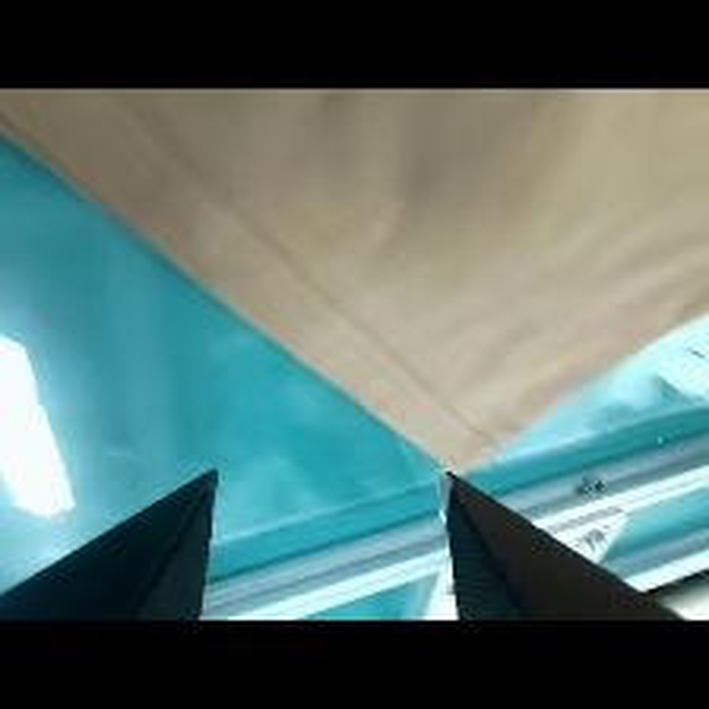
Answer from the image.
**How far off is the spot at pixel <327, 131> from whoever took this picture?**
19.0 cm.

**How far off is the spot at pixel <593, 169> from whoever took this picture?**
23.2 cm.

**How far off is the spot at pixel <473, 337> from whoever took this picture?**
27.3 cm.

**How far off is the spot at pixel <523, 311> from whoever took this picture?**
27.3 cm.

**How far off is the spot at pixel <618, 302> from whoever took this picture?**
28.8 cm.

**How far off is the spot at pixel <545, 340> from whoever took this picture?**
29.1 cm.

